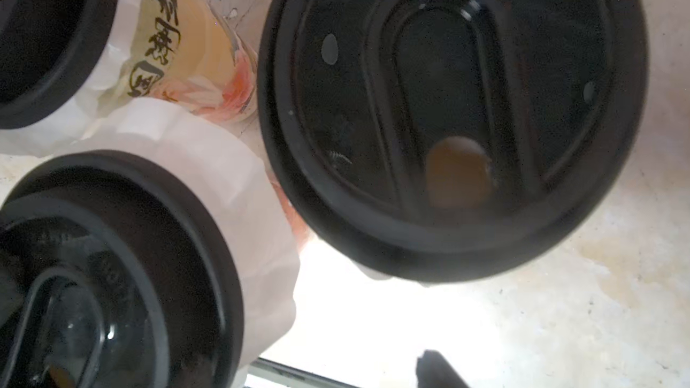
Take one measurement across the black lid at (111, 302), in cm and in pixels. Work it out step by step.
Real size ~ 6.2 cm
Edge pixels: (18, 313), (240, 288)
Apparent size = sqrt((240 - 18)**2 + (313 - 288)**2) = 223 px
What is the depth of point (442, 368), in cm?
8.3
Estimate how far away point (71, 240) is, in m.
0.094
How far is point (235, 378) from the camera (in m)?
0.103
